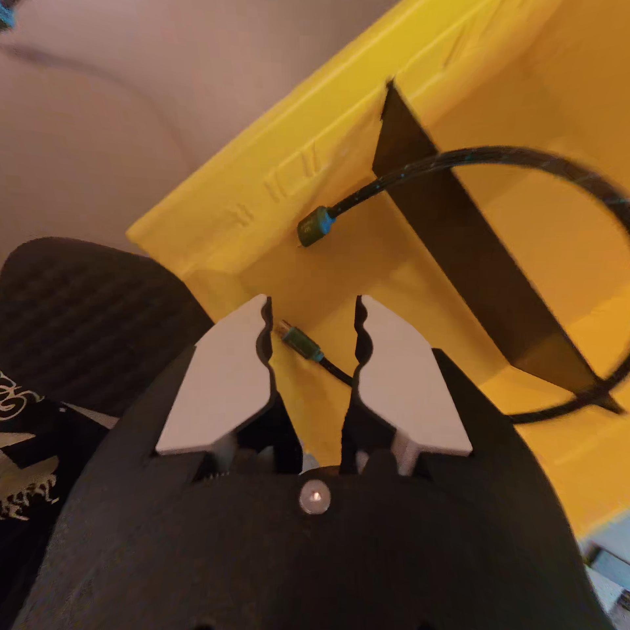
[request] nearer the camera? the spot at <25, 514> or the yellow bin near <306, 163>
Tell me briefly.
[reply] Should be the yellow bin near <306, 163>.
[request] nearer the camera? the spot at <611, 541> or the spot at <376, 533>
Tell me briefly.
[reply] Should be the spot at <376, 533>.
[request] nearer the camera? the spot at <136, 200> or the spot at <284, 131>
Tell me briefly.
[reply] Should be the spot at <284, 131>.
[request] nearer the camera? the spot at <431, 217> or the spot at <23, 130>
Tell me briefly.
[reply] Should be the spot at <431, 217>.
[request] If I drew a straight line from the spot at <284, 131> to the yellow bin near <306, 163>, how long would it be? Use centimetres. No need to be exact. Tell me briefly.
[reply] The distance is about 3 centimetres.
